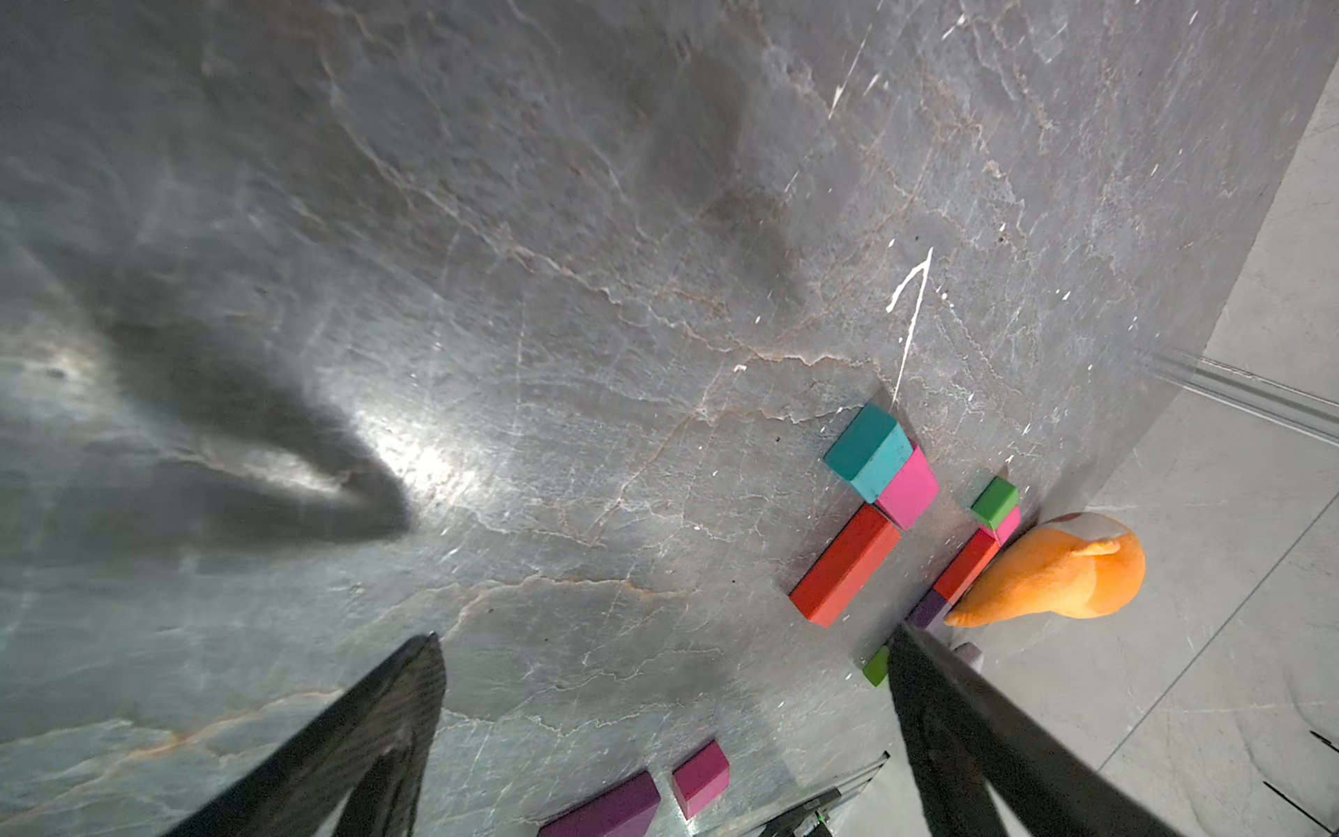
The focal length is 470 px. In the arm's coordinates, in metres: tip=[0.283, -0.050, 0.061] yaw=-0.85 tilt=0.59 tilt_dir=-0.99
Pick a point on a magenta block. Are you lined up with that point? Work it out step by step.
Magenta block: at (639, 803)
Spot straight below the gripper: (572, 516)
Offset right in the image ≈ 0.012 m
Offset up in the image ≈ -0.181 m
Image right, in the arm's axes = (cos(yaw), sin(yaw)) = (cos(-0.85), sin(-0.85)) = (0.660, -0.751)
Image up, in the arm's axes = (-sin(yaw), cos(yaw)) = (0.751, 0.660)
Move = offset right × image right + offset up × image up = 0.012 × (0.660, -0.751) + (-0.181) × (0.751, 0.660) = (-0.128, -0.128) m
Goal = tip + move = (0.283, -0.050) + (-0.128, -0.128) = (0.155, -0.178) m
Distance to move = √((-0.128)² + (-0.128)²) = 0.181 m
Lined up (within 0.02 m)? 0.181 ≥ 0.02, so no
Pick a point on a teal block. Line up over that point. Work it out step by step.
Teal block: at (867, 457)
Spot straight below the gripper: (572, 516)
Offset right in the image ≈ 0.112 m
Offset up in the image ≈ -0.019 m, ignoring height (the point only appears above the landing spot because of the viewpoint)
Image right, in the arm's axes = (cos(yaw), sin(yaw)) = (cos(-0.85), sin(-0.85)) = (0.660, -0.751)
Image up, in the arm's axes = (-sin(yaw), cos(yaw)) = (0.751, 0.660)
Move = offset right × image right + offset up × image up = 0.112 × (0.660, -0.751) + (-0.019) × (0.751, 0.660) = (0.060, -0.097) m
Goal = tip + move = (0.283, -0.050) + (0.060, -0.097) = (0.343, -0.147) m
Distance to move = √(0.060² + (-0.097)²) = 0.114 m
Lined up before moving (within 0.02 m)? 0.114 ≥ 0.02, so no
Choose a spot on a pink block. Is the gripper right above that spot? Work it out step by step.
Pink block: at (909, 495)
Spot straight below the gripper: (572, 516)
Offset right in the image ≈ 0.155 m
Offset up in the image ≈ -0.057 m, ignoring height (the point only appears above the landing spot because of the viewpoint)
Image right, in the arm's axes = (cos(yaw), sin(yaw)) = (cos(-0.85), sin(-0.85)) = (0.660, -0.751)
Image up, in the arm's axes = (-sin(yaw), cos(yaw)) = (0.751, 0.660)
Move = offset right × image right + offset up × image up = 0.155 × (0.660, -0.751) + (-0.057) × (0.751, 0.660) = (0.059, -0.154) m
Goal = tip + move = (0.283, -0.050) + (0.059, -0.154) = (0.342, -0.204) m
Distance to move = √(0.059² + (-0.154)²) = 0.165 m
Lined up (within 0.02 m)? 0.165 ≥ 0.02, so no
